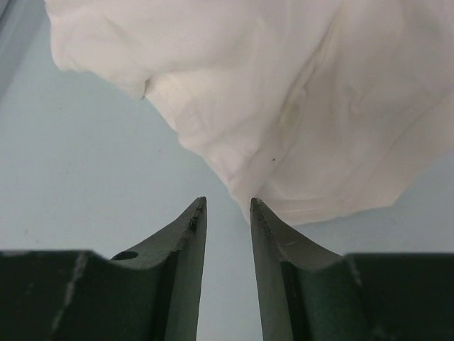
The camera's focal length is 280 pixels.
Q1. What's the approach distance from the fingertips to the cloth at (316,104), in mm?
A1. About 70 mm.

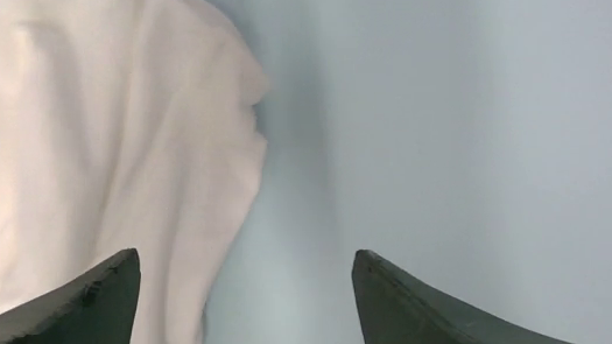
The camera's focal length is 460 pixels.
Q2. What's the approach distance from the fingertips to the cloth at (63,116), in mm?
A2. About 97 mm.

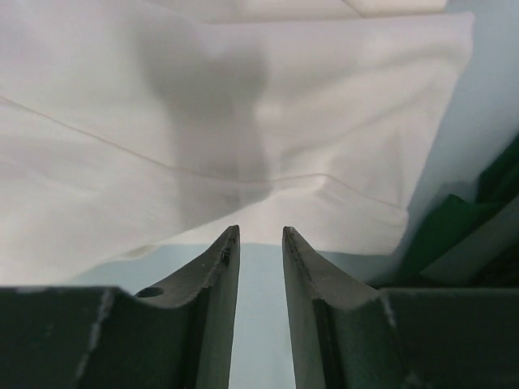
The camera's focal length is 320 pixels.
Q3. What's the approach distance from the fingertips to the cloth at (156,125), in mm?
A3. About 40 mm.

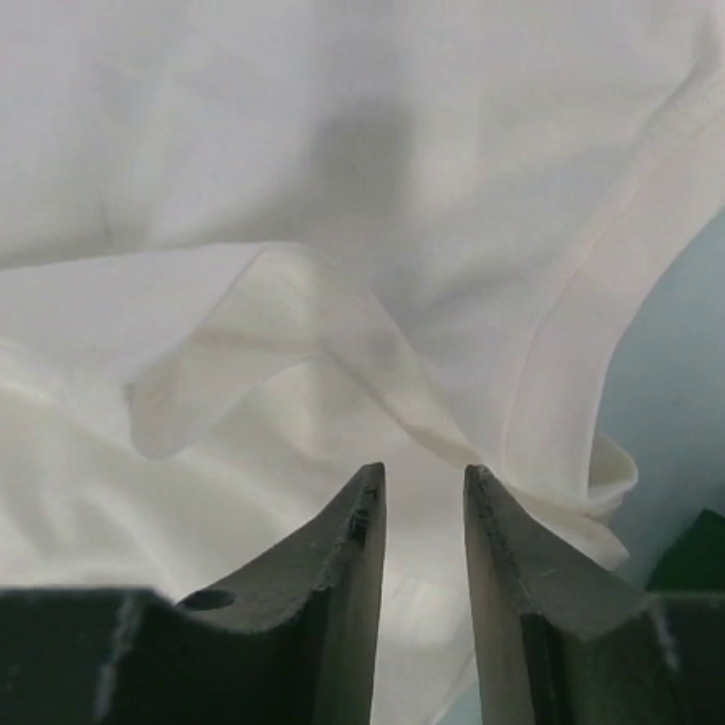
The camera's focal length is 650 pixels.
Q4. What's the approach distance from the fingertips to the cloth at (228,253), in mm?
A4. About 56 mm.

